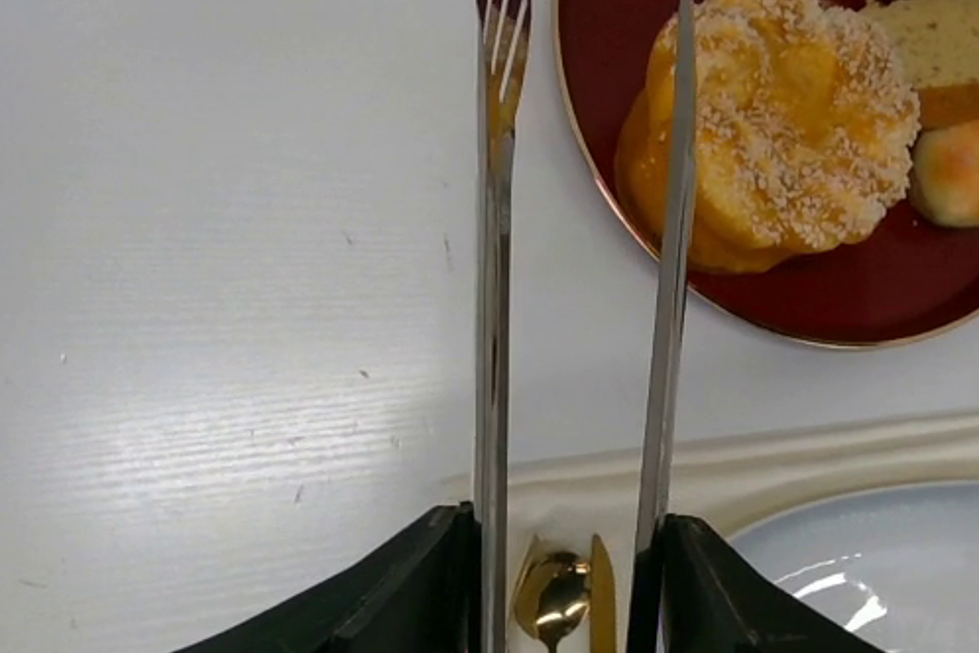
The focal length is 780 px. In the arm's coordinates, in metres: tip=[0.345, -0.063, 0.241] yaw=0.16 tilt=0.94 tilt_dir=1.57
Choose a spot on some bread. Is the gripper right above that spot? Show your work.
Bread: pixel (781, 113)
Going straight down, the gripper lands at: (482, 498)
Gap right in the picture ≈ 0.122 m
Gap up in the picture ≈ 0.169 m
Picture right, in the arm's axes = (cos(yaw), sin(yaw)) = (cos(0.16), sin(0.16)) = (0.987, 0.159)
Picture up, in the arm's axes = (-sin(yaw), cos(yaw)) = (-0.159, 0.987)
Move = gap right · picture right + gap up · picture up = 0.122 · (0.987, 0.159) + 0.169 · (-0.159, 0.987) = (0.094, 0.186) m
New position = tip + move = (0.345, -0.063) + (0.094, 0.186) = (0.439, 0.123) m
Length of the move = √(0.094² + 0.186²) = 0.208 m
Lined up (within 0.02 m)? 0.208 ≥ 0.02, so no
